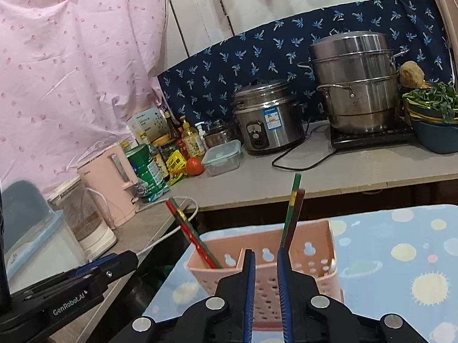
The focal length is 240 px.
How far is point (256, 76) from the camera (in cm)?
99.7
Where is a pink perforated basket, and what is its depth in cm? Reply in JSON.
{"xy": [311, 253], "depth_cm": 31.2}
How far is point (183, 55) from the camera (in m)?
1.090
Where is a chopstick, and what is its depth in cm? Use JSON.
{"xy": [191, 235], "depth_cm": 31.9}
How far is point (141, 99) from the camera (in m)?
1.026
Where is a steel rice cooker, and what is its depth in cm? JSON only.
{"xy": [266, 109], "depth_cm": 79.4}
